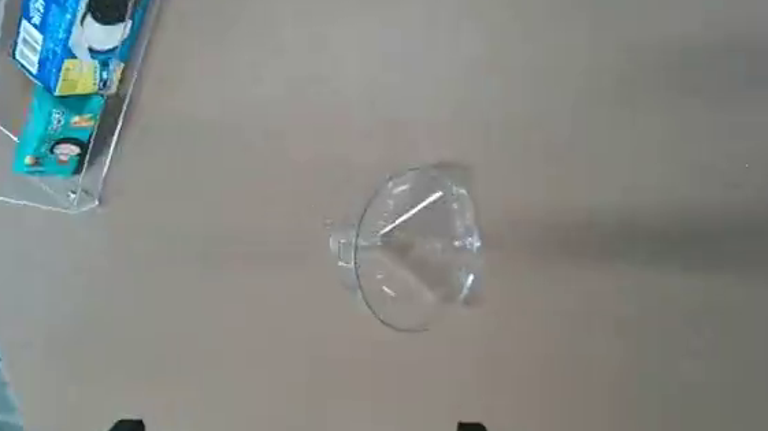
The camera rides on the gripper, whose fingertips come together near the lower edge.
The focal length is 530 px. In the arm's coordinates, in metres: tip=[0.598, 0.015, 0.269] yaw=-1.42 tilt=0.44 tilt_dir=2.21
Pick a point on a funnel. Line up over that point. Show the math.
Funnel: pixel (414, 246)
Where the gripper would land: (468, 214)
Error right in the picture ~ -0.040 m
Error up in the picture ~ -0.029 m
Picture right, in the arm's axes = (cos(yaw), sin(yaw)) = (cos(-1.42), sin(-1.42)) = (0.150, -0.989)
Picture up, in the arm's axes = (-sin(yaw), cos(yaw)) = (0.989, 0.150)
Move = error right * picture right + error up * picture up = -0.040 * (0.150, -0.989) + (-0.029) * (0.989, 0.150) = (-0.035, 0.035) m
Target = tip + move = (0.598, 0.015) + (-0.035, 0.035) = (0.563, 0.050) m
Distance to move = sqrt((-0.035)**2 + 0.035**2) = 0.049 m
Lined up to begin with (within 0.02 m)? 0.049 >= 0.02, so no
